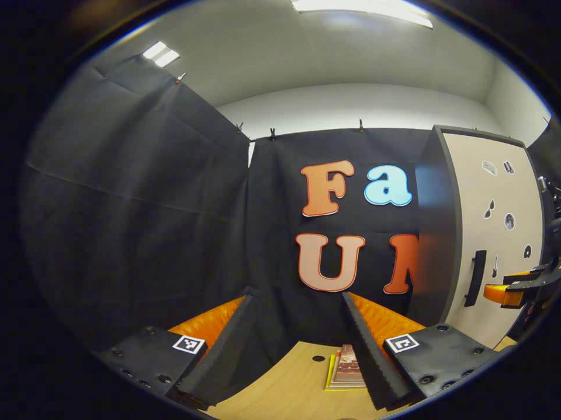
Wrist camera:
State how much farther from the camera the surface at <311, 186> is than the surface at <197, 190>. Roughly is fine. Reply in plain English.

I'd say 214mm.

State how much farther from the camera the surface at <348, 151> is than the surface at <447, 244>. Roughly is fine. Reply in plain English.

I'd say 583mm.

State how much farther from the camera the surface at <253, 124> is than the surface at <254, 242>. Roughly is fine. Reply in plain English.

I'd say 691mm.

